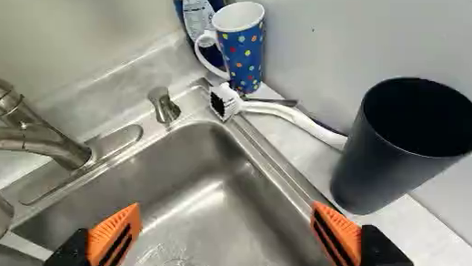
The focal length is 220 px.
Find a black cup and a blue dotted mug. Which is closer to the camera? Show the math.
Black cup: pixel (416, 126), depth ≈ 21.5 cm
Blue dotted mug: pixel (236, 34), depth ≈ 34.0 cm
Compare the depths: 21.5 < 34.0
Answer: black cup
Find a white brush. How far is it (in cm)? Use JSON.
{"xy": [226, 102], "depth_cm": 38.9}
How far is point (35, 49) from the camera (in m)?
0.358
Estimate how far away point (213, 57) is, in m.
0.437
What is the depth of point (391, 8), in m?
0.204
